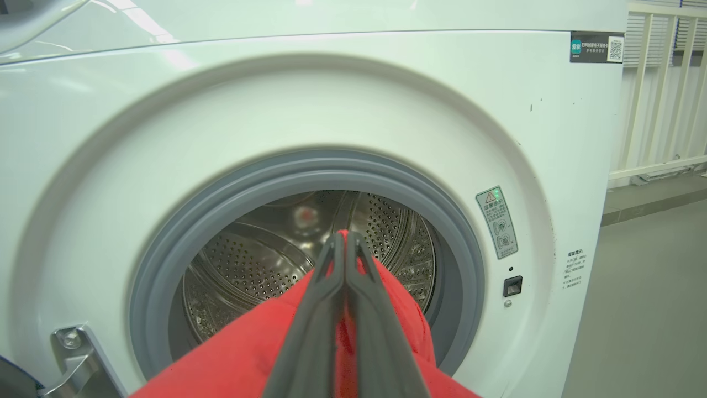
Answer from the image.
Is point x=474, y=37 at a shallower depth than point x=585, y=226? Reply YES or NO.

YES

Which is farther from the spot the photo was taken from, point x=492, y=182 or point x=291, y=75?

point x=492, y=182

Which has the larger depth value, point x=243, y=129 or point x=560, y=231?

point x=560, y=231

